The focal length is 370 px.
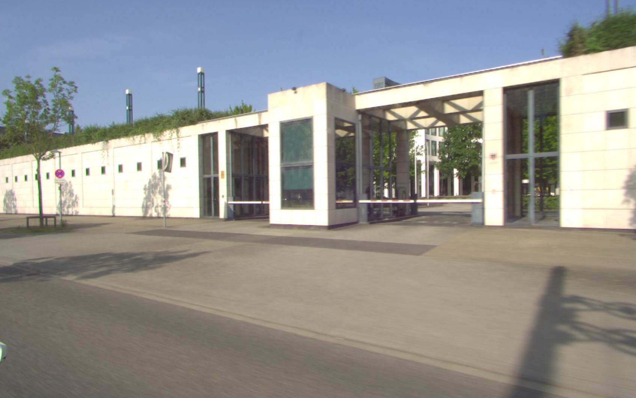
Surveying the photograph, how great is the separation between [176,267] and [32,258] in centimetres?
479

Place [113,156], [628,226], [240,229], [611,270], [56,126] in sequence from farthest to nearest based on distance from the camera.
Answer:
[113,156] > [56,126] > [240,229] > [628,226] > [611,270]

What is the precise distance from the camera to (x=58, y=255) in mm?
10700

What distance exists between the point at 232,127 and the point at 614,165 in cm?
1730

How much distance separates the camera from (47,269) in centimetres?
875

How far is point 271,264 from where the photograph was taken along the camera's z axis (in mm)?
8275

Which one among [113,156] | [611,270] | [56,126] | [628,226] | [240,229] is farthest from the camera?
[113,156]

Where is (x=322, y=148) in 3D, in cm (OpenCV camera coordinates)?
(18, -191, 1458)

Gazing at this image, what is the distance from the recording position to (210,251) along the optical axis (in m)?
10.4

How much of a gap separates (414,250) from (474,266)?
2191 millimetres

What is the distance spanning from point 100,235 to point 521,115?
1979cm

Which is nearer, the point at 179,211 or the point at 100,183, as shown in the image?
the point at 179,211

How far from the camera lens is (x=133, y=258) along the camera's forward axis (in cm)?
974

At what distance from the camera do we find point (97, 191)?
96.9 feet

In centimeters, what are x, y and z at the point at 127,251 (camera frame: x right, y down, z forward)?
(-545, 145, 1084)

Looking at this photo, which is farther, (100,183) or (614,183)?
(100,183)

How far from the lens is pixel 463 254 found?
8.79 m

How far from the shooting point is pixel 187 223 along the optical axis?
1965cm

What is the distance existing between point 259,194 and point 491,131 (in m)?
17.3

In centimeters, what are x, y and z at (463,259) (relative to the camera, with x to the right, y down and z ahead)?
(328, 131, 813)

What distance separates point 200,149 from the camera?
74.3ft

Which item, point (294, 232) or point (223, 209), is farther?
point (223, 209)

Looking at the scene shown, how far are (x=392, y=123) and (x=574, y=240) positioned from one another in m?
11.2
